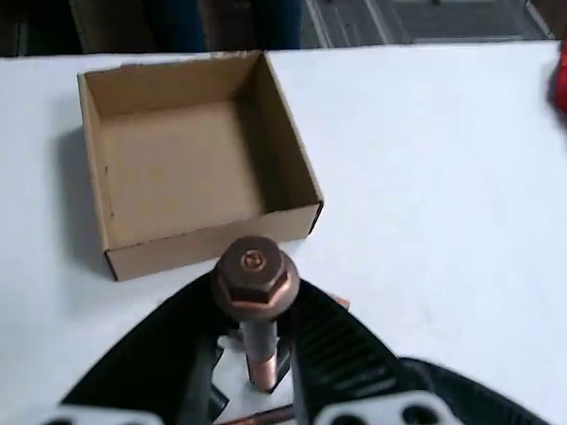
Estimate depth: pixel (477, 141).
17.4 inches.

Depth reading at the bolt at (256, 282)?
4.1 inches.

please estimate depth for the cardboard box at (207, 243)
12.1 inches.

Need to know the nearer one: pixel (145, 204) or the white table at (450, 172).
Pixel (145, 204).

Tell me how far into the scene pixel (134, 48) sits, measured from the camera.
50.5 inches.

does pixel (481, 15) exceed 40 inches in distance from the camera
Yes.

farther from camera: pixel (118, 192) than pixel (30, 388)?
Yes.

